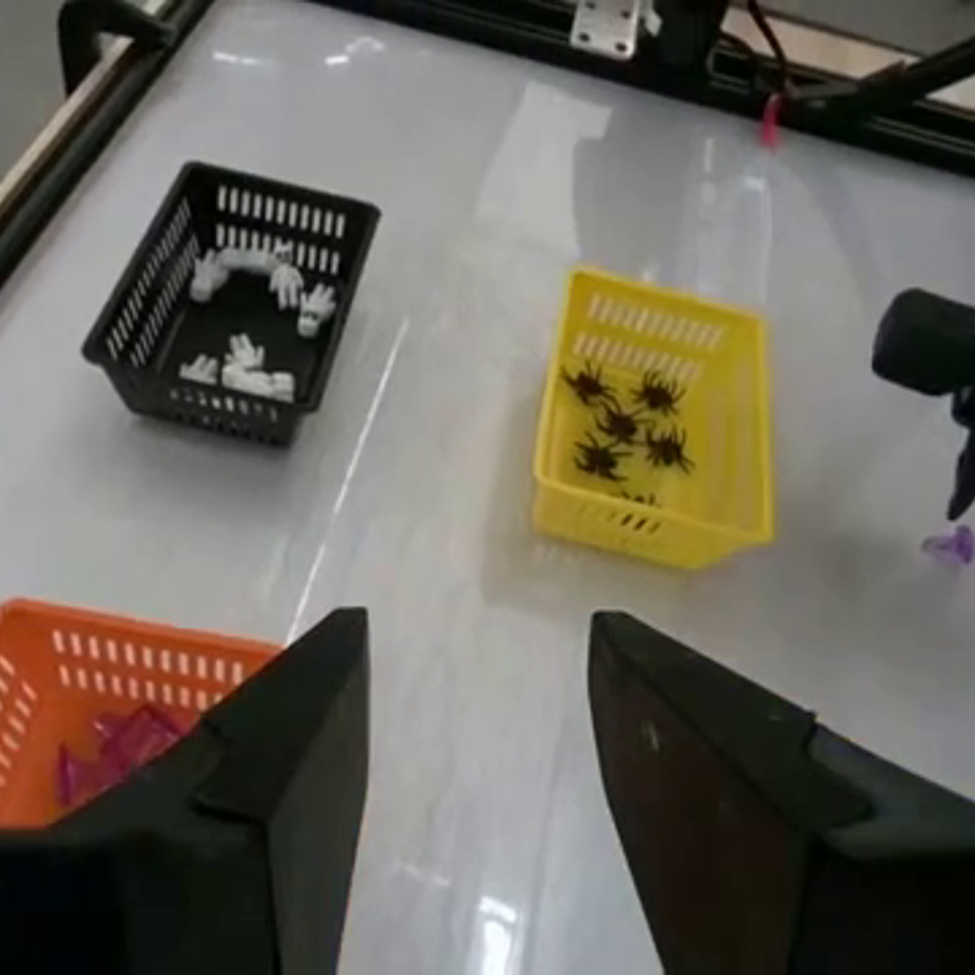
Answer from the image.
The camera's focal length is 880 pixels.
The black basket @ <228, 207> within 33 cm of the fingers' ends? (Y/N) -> N
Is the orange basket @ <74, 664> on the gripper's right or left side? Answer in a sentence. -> With the gripper as reference, the orange basket @ <74, 664> sits to the left.
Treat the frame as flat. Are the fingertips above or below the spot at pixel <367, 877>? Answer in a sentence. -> The fingertips appear above the spot at pixel <367, 877> in the frame.
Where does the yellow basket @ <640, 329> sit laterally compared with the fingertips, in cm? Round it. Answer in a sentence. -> The lateral move that lines the hand up with the yellow basket @ <640, 329> is 12 cm right.
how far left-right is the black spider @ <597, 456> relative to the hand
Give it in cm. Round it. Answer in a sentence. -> The arm's lateral step to align the jaws with the black spider @ <597, 456> is 9 cm right.
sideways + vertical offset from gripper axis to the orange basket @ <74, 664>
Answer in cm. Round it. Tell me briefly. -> It's 14 cm left and 13 cm down.
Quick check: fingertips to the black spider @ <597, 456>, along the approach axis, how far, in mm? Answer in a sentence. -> In the gripper's forward direction, the gap from the tips to the black spider @ <597, 456> measures 358 mm.
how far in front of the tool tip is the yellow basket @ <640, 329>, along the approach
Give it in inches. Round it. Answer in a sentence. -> Along the tool axis, the yellow basket @ <640, 329> sits beyond the tool tip by 16 in.
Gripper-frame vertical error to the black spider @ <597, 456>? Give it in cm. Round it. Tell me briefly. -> Move the gripper 9 cm down.
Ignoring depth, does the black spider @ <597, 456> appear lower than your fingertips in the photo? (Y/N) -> N.
